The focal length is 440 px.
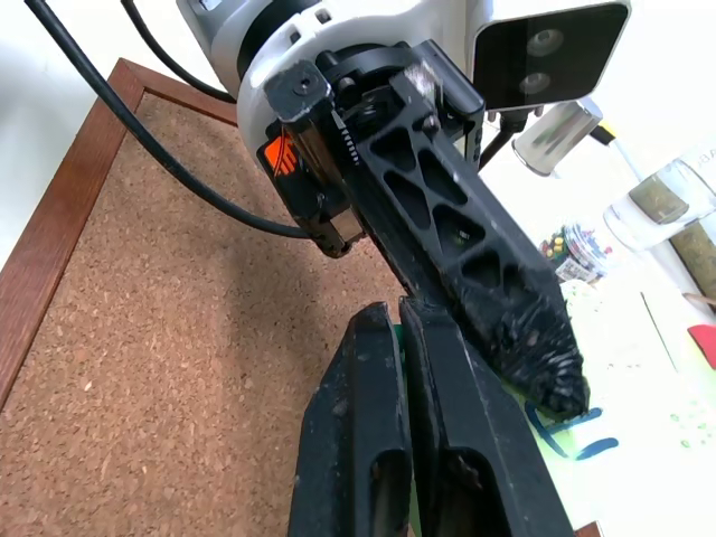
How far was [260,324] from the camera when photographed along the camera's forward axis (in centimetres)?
19.4

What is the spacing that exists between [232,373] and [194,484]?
1.67 inches

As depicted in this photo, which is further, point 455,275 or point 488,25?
point 488,25

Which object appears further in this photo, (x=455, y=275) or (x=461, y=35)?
(x=461, y=35)

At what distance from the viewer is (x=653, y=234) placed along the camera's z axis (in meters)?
0.48

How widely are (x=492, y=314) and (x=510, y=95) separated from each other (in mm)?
83

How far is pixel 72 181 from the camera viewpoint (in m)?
0.18

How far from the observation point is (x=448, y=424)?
6.1 cm

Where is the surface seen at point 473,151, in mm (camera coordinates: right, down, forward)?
(32, -32, 118)

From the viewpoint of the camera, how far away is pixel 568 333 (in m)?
0.09

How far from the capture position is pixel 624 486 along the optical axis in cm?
9.9

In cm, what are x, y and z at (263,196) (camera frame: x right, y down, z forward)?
(-4.9, -4.0, 23.9)

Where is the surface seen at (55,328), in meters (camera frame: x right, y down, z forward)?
(-0.104, 0.021, 0.152)

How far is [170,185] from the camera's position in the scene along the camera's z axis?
0.21m

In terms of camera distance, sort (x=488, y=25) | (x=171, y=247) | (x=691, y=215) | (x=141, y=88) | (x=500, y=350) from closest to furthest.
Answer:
(x=500, y=350)
(x=488, y=25)
(x=171, y=247)
(x=141, y=88)
(x=691, y=215)

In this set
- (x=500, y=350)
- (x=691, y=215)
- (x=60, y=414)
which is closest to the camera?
(x=500, y=350)

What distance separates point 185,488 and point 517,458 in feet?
0.42

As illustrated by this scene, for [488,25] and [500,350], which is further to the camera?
[488,25]

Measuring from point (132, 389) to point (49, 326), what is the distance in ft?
0.12

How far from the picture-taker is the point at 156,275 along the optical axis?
0.596 feet

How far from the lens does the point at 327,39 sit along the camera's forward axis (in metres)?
0.12

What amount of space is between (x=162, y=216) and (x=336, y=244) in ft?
0.31

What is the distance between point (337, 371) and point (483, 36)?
0.330 feet
